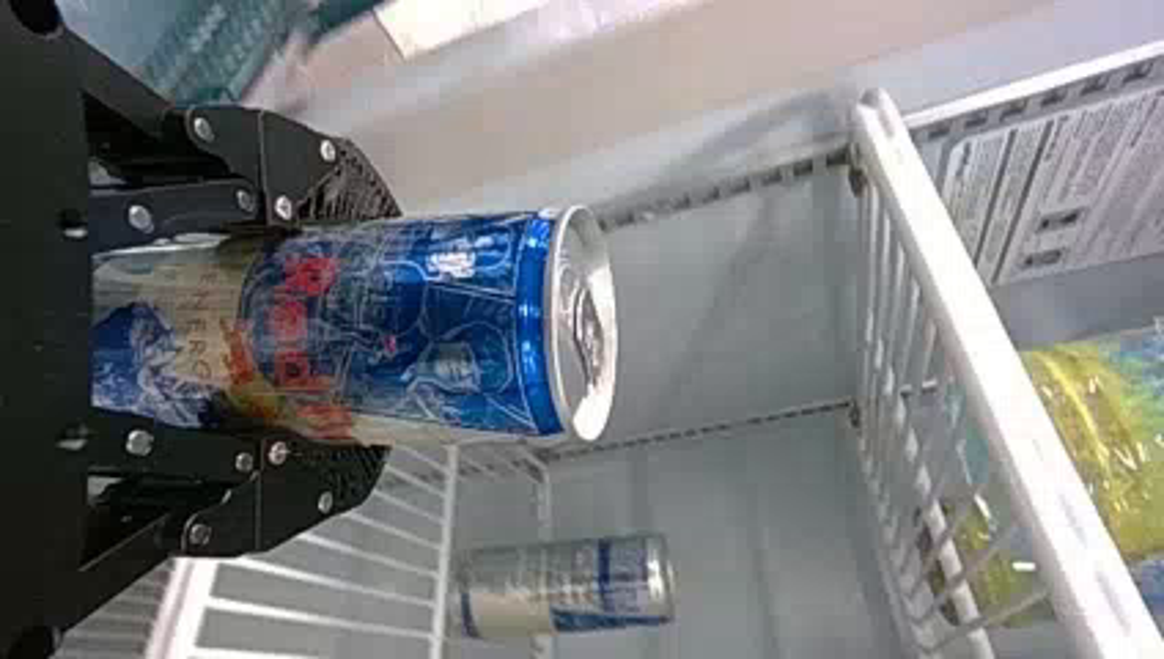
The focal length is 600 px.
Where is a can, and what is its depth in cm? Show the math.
Location: (344, 333)
Edge pixels: (352, 226), (355, 438)
Apparent span = sqrt((355 - 352)^2 + (438 - 226)^2) = 212 px
True span ≈ 5.0 cm
Depth = focal length * true span / apparent span = 600 * 5.0 / 212 = 14.2 cm
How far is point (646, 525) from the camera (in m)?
0.53
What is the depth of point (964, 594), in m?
0.26
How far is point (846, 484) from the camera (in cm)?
48.7
